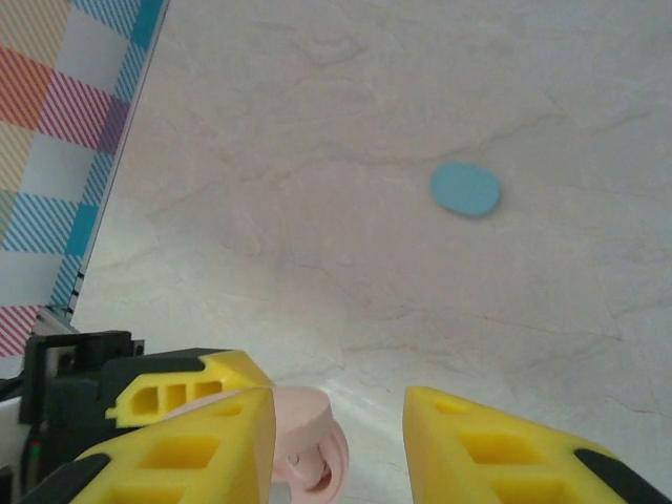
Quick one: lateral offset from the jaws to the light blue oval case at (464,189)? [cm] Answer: right by 11.1
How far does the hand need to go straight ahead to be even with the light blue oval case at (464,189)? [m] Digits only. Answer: 0.272
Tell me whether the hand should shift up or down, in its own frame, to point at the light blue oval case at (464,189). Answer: down
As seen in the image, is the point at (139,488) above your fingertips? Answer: no
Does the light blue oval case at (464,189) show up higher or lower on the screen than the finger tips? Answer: higher
